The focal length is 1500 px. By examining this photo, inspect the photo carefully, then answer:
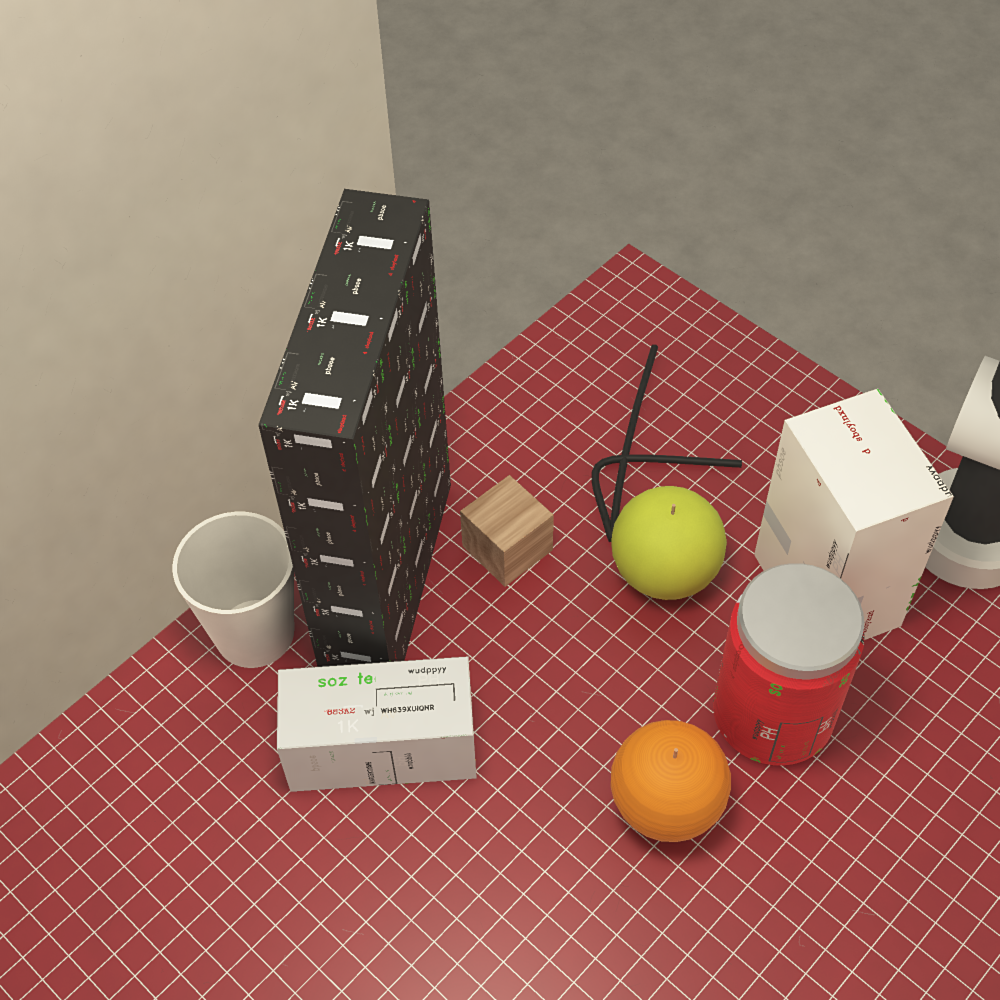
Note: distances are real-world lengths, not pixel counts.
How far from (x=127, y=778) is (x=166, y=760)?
2.8 cm

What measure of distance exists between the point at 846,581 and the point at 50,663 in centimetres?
92.9

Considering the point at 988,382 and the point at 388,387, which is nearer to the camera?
the point at 388,387

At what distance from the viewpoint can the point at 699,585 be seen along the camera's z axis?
107.1 centimetres

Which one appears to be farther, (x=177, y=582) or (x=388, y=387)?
(x=177, y=582)

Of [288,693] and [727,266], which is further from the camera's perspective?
[727,266]

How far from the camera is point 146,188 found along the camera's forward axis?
4.233 feet

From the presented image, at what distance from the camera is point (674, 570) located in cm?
105.4

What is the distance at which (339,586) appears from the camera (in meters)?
0.95

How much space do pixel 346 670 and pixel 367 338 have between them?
25.3cm

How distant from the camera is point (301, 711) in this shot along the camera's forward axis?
3.232 feet

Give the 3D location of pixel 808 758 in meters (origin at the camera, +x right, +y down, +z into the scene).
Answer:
(0.211, 0.177, 1.027)

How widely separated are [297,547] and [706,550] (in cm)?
30.1

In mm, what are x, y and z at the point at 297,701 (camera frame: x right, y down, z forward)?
(-133, 132, 989)

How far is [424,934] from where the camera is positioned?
3.180ft

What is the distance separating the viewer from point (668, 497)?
107.0 cm

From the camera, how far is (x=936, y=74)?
284.2cm
